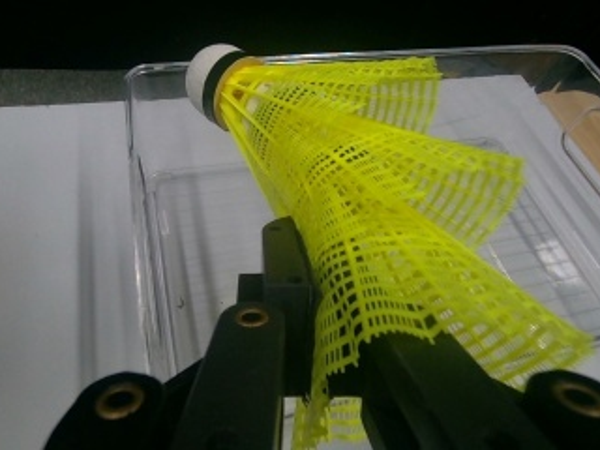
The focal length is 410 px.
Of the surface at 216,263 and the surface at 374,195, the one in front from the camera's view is the surface at 374,195.
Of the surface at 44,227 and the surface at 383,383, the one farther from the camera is the surface at 44,227.
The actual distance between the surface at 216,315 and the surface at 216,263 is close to 0.029 m.
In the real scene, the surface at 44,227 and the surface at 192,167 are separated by 0.089 m, point to point.
